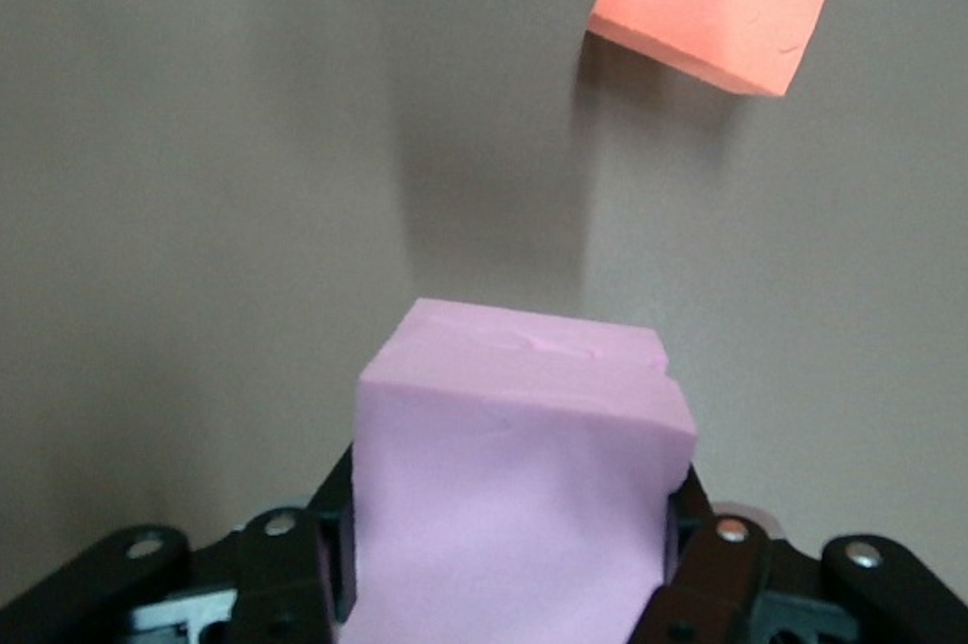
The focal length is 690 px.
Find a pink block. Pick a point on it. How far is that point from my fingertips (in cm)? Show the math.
Where the fingertips would meet: pixel (521, 485), depth: about 16.4 cm
Pink block: pixel (525, 440), depth: about 12.3 cm
Ahead = object depth - fingertip depth = 12.3 - 16.4 = -4.1 cm
Right of the fingertips: about 0.3 cm
Down from the fingertips: about -2.4 cm
Total distance = sqrt(ahead^2 + right^2 + down^2) = sqrt((-4.1)^2 + 0.3^2 + (-2.4)^2) = 4.8 cm
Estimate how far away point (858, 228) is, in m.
0.263
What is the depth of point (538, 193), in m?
0.260
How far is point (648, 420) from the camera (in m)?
0.125
